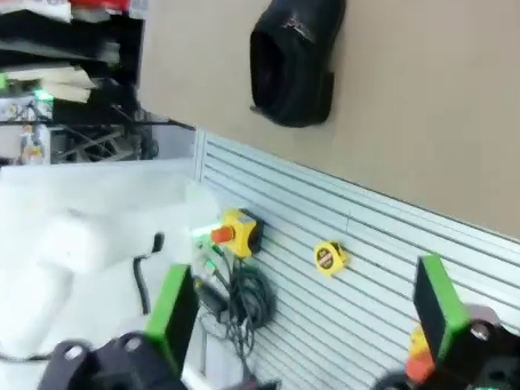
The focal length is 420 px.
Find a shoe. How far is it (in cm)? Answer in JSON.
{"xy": [294, 33], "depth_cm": 49.3}
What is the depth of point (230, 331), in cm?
94.5
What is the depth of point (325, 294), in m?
0.76
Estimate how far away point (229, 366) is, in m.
1.04
